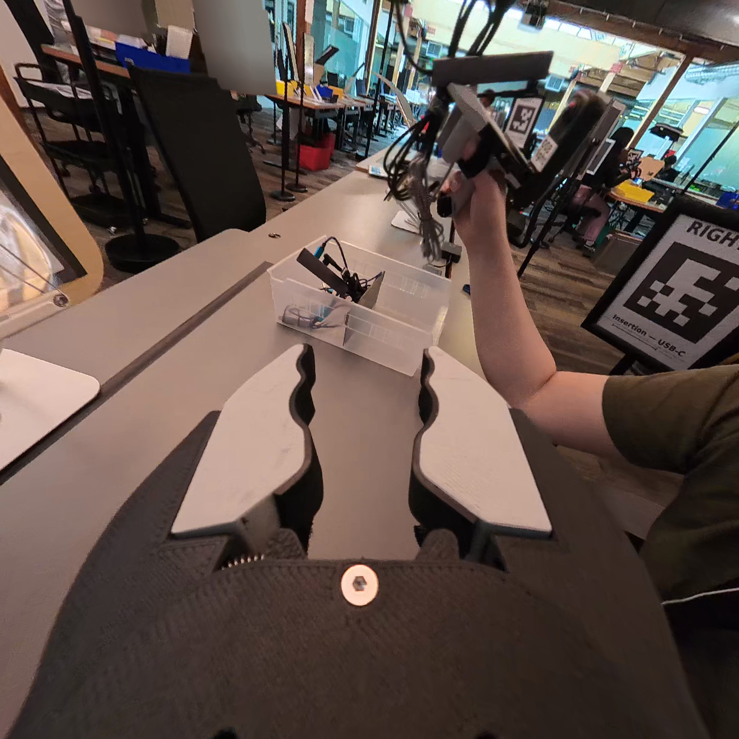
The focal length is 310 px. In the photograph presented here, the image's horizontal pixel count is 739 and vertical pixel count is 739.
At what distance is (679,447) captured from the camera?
0.325m

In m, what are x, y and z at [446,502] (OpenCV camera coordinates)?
(0.016, 0.028, 0.067)

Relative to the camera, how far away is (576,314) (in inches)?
102.02

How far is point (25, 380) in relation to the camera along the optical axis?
1.220 feet

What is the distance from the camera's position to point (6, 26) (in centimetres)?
282.7

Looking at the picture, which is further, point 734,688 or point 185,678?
point 734,688

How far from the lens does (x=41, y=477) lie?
0.305 metres

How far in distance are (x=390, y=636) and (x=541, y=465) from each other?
0.051 metres

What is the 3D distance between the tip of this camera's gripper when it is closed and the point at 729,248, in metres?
0.798

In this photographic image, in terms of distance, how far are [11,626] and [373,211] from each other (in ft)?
4.427

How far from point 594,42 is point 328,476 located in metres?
7.480

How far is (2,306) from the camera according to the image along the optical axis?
26.2 centimetres

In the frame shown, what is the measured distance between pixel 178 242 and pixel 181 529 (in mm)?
2533

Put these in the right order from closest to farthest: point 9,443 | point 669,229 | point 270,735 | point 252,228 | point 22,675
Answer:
1. point 270,735
2. point 22,675
3. point 9,443
4. point 669,229
5. point 252,228

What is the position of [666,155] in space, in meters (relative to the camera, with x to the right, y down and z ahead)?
(3.937, -2.844, 4.116)

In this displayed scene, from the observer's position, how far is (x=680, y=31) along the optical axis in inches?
156.44

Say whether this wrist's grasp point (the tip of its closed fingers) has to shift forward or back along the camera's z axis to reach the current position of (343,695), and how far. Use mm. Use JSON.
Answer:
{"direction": "back", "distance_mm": 104}

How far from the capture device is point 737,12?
3.704 m

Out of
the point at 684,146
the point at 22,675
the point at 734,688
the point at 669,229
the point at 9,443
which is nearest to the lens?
the point at 22,675

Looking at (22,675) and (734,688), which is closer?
(22,675)

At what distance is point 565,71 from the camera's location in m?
4.990

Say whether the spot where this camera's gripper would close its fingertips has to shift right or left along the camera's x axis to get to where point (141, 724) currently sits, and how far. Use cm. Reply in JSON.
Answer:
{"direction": "left", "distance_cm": 2.7}

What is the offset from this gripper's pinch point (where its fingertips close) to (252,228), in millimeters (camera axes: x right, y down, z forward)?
(-427, -507, 987)

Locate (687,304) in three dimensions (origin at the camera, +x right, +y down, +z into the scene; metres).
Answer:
(0.643, -0.131, 0.627)

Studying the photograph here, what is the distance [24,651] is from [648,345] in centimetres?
103.4

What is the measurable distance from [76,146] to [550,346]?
3212 mm

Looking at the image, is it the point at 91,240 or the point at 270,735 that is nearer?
the point at 270,735
